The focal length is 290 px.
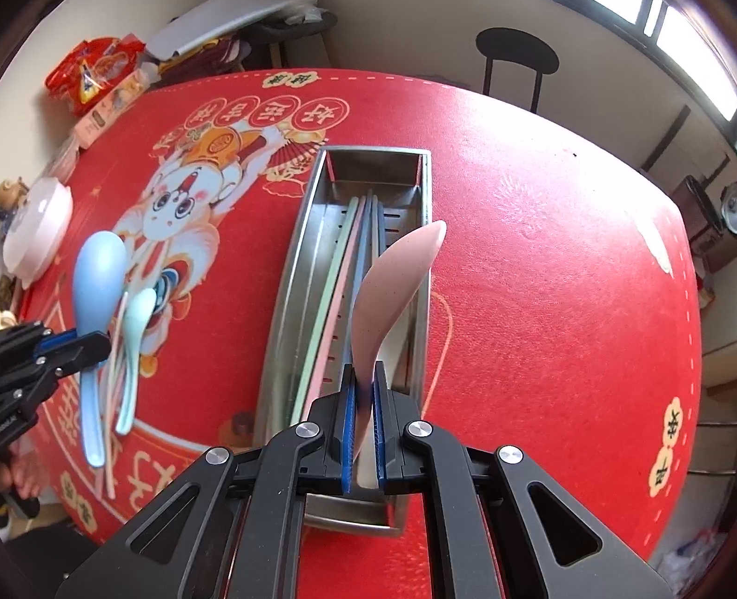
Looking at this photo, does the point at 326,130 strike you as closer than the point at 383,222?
No

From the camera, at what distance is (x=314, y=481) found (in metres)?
0.063

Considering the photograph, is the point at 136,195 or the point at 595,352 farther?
the point at 136,195

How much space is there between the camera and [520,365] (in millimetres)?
197

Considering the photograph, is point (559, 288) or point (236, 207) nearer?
point (559, 288)

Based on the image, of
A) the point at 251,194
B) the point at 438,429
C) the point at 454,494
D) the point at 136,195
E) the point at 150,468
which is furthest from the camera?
the point at 136,195

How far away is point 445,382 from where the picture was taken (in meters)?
0.197

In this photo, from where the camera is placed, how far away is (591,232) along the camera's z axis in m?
0.236

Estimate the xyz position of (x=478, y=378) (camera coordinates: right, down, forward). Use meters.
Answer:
(0.082, 0.058, 0.196)

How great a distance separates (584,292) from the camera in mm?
214

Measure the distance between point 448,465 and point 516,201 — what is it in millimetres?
267

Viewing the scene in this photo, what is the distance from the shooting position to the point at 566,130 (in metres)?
0.298

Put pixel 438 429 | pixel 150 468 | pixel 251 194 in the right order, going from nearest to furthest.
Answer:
pixel 438 429, pixel 150 468, pixel 251 194

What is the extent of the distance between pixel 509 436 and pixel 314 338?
0.166 meters

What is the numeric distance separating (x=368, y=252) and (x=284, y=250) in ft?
0.240

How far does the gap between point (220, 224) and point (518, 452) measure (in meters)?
0.294

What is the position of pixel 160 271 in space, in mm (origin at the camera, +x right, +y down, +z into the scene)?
(-215, -30, 241)

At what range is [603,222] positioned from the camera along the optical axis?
241 mm

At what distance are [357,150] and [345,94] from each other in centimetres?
18.6

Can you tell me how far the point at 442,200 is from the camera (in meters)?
0.251

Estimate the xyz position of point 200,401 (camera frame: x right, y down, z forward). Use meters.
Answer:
(-0.138, 0.083, 0.197)

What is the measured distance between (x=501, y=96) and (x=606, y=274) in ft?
3.252

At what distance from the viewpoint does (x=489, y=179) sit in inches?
10.22
